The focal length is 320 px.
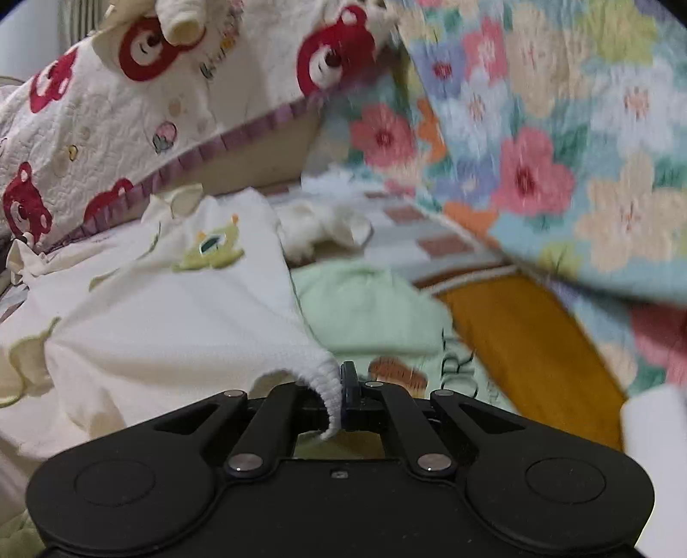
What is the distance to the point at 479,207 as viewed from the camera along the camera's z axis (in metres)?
0.425

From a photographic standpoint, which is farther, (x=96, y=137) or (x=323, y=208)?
(x=96, y=137)

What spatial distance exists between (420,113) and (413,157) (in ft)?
0.371

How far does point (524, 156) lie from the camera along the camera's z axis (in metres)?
0.363

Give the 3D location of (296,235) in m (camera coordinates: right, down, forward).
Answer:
(-0.050, -0.076, 0.386)

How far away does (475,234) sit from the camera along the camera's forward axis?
1.309 feet

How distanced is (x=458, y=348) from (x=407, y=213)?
339 millimetres

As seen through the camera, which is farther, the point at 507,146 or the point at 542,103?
the point at 507,146

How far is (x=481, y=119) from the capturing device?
1.542ft

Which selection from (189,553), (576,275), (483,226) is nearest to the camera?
(189,553)

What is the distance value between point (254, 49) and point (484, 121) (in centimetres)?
54.2

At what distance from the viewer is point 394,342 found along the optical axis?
0.741 ft

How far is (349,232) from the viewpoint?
39.1 centimetres

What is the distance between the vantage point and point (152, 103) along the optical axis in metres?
0.576

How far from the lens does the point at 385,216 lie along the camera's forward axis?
0.511 metres

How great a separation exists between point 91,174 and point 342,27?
72.6 cm

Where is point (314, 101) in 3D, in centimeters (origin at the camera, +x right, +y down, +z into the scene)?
(-5.4, -44.8, 63.1)

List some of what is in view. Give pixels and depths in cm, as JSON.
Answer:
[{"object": "bear-print pillow", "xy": [129, 107], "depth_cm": 56.3}]
